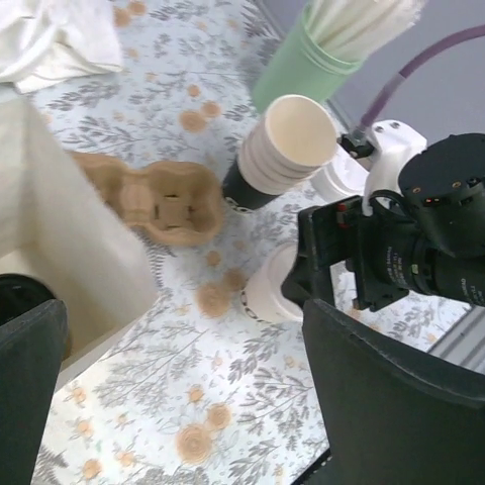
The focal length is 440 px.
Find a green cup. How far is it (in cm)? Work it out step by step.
Position in the image: (305, 73)
Edges: (276, 53), (325, 101)
Span in the image = sqrt((325 - 276)^2 + (101 - 53)^2) = 69 px
Actual span: about 9.7 cm
Distance from the camera = focal length * actual span / span in the image = 440 * 9.7 / 69 = 61.9 cm
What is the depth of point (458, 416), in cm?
6.4
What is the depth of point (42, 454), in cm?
45.2
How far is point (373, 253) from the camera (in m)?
0.35
